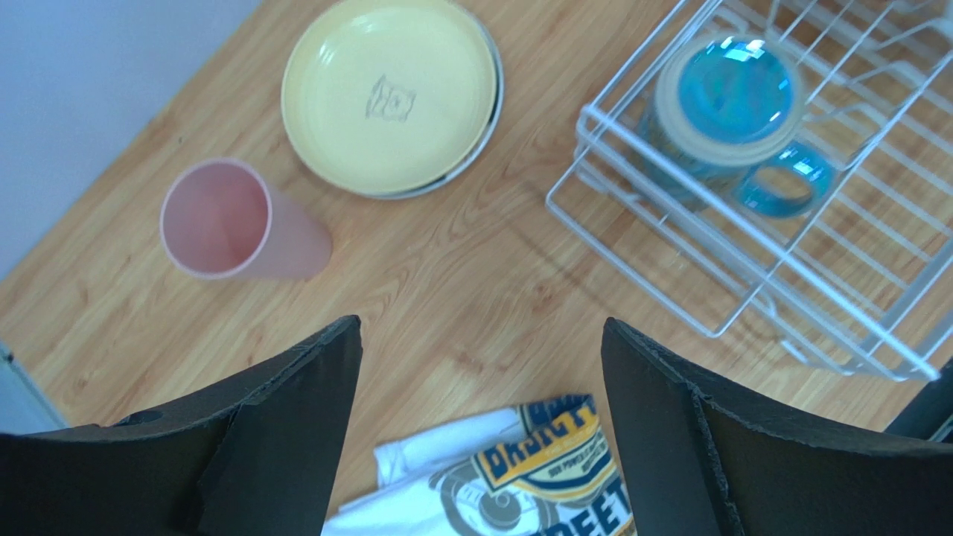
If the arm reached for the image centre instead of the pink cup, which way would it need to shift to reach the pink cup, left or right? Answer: left
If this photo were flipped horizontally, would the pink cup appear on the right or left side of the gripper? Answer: right
